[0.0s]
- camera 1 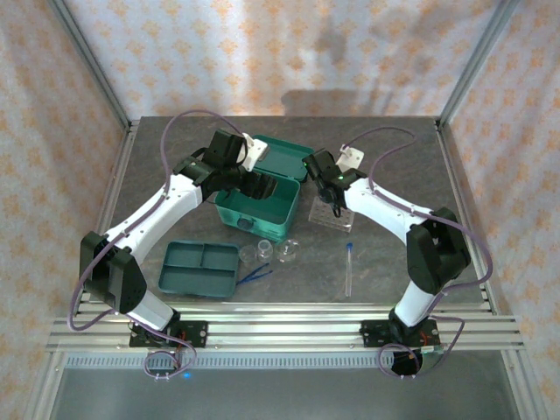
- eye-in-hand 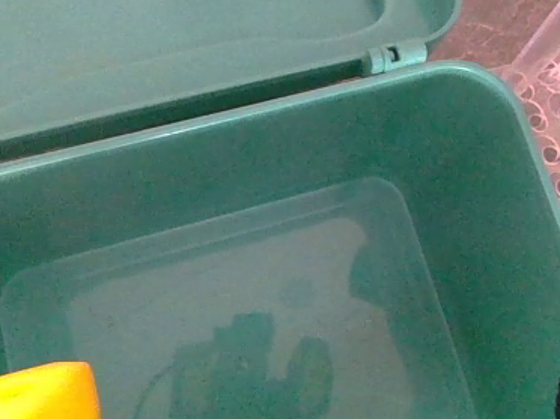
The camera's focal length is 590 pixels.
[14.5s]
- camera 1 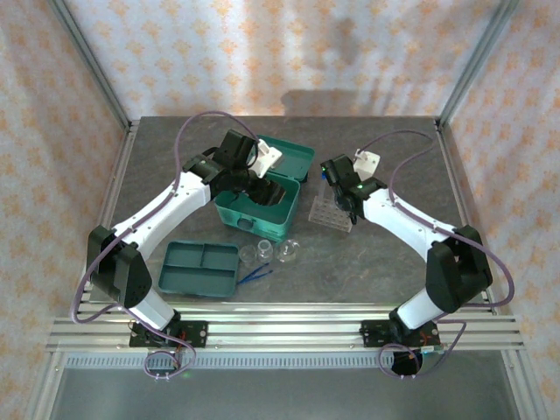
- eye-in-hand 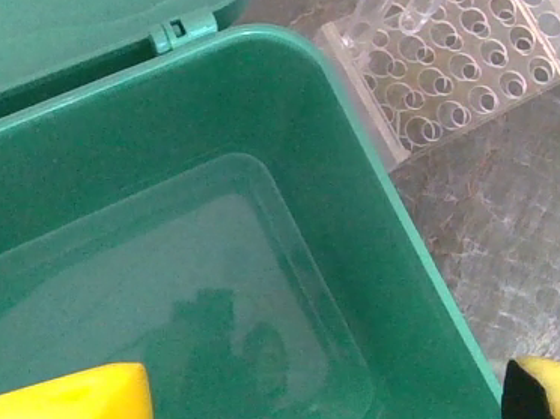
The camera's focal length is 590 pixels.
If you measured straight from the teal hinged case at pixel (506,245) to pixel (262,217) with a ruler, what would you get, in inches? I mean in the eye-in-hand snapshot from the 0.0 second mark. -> 4.9
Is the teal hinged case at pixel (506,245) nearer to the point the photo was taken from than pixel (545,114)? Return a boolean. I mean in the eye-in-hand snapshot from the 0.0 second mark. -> true
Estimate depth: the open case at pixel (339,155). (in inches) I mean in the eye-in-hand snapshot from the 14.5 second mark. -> 7.6
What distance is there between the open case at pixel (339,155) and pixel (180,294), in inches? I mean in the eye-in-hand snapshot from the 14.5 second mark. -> 4.8
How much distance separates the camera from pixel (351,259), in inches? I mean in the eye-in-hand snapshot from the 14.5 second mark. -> 9.4
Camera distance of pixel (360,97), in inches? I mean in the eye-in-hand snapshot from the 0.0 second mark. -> 7.4
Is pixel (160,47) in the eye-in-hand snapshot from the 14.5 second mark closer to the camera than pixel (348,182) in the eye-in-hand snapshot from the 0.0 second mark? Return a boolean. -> true
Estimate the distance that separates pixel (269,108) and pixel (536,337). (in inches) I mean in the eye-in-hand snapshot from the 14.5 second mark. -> 7.3
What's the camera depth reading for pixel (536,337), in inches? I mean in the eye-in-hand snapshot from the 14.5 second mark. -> 11.8
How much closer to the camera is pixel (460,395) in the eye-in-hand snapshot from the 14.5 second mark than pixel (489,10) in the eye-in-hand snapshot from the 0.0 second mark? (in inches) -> 5.7
